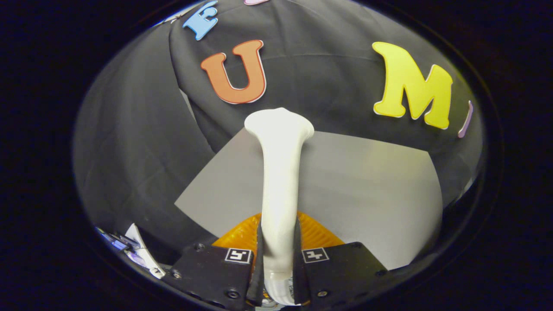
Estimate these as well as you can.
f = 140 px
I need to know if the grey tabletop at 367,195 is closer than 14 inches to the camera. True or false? true
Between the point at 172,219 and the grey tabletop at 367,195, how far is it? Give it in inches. 34.5 inches
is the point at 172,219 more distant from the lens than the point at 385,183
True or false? true
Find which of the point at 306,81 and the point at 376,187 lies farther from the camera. the point at 306,81
